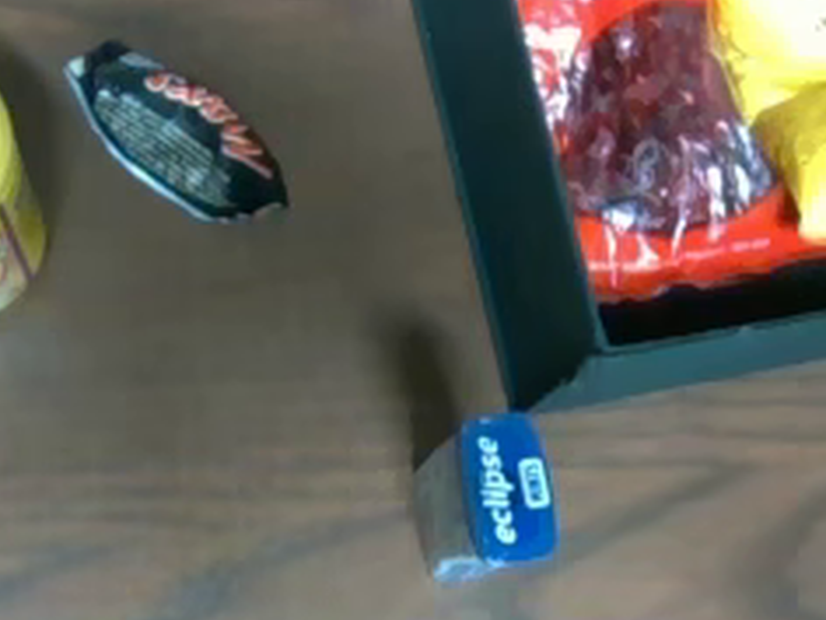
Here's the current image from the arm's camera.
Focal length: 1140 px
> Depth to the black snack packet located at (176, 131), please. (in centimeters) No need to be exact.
37 centimeters
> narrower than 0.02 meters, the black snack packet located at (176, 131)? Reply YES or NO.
NO
